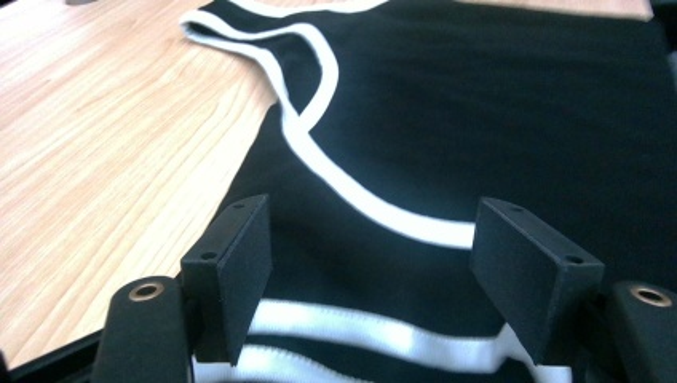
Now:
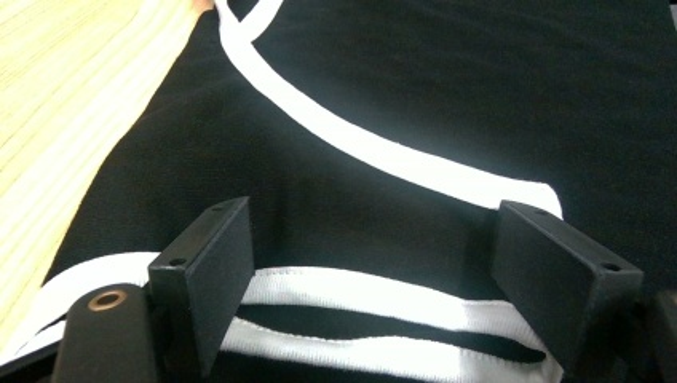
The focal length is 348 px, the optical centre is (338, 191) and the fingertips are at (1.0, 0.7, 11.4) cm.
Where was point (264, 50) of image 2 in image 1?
[318, 137]
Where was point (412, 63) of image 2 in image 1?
[444, 144]
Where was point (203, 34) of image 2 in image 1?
[270, 125]
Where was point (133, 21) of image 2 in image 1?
[214, 114]
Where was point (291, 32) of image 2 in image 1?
[340, 121]
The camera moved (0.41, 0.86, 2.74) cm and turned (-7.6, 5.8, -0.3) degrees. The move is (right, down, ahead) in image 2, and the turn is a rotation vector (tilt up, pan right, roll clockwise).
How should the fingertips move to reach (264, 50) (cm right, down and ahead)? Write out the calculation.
In image 1: (318, 137)
Lens distortion: small
Corrected for the turn = (318, 137) rotated by (7.6, -5.8, 0.3) degrees = (282, 87)
Shift in y = 87 - 50 = 37 px
Pixels from centre = 87 - 191 = -104 px
Depth = (focal length * move down - pixels from centre * move ahead) / shift = (348 * 0.86 - (-104) * 2.74) / 37 = (299.28 - (-284.96)) / 37 = 584.24 / 37 = 15.8 cm
Right of the camera = (x - centre x) * depth / focal length = (264 - 338) * 15.8 / 348 = -3.4 cm
Down from the camera = (y - centre y) * depth / focal length = (50 - 191) * 15.8 / 348 = -6.4 cm
From the fingertips = (right, down, depth) - fingertips = (-3.4, -6.4, 15.8) - (1.0, 0.7, 11.4) = (-4.4, -7.1, 4.4) cm
Would the fingertips close on that exact spot? no
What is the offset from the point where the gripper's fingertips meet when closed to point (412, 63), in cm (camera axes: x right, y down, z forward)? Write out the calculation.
In image 1: (444, 144)
Lens distortion: small
Corrected for the turn = (444, 144) rotated by (7.6, -5.8, 0.3) degrees = (409, 98)
Shift in y = 98 - 63 = 35 px
Pixels from centre = 98 - 191 = -93 px
Depth = (focal length * move down - pixels from centre * move ahead) / shift = (348 * 0.86 - (-93) * 2.74) / 35 = (299.28 - (-254.82)) / 35 = 554.1 / 35 = 15.8 cm
Right of the camera = (x - centre x) * depth / focal length = (412 - 338) * 15.8 / 348 = 3.4 cm
Down from the camera = (y - centre y) * depth / focal length = (63 - 191) * 15.8 / 348 = -5.8 cm
From the fingertips = (right, down, depth) - fingertips = (3.4, -5.8, 15.8) - (1.0, 0.7, 11.4) = (2.4, -6.5, 4.4) cm
Would the fingertips close on that exact spot? no
